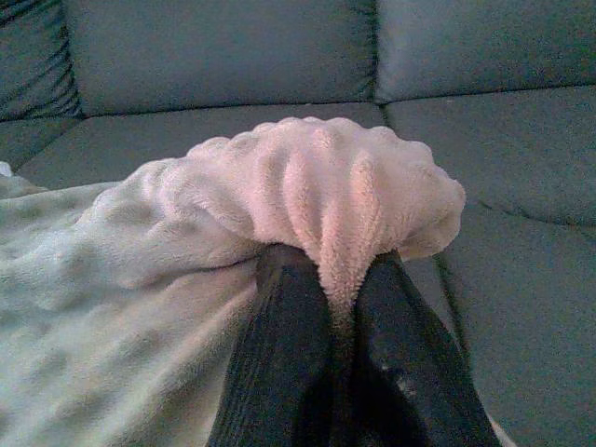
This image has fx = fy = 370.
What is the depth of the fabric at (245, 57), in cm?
61.4
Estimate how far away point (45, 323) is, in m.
0.109
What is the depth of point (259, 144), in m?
0.109
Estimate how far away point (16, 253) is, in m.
0.124
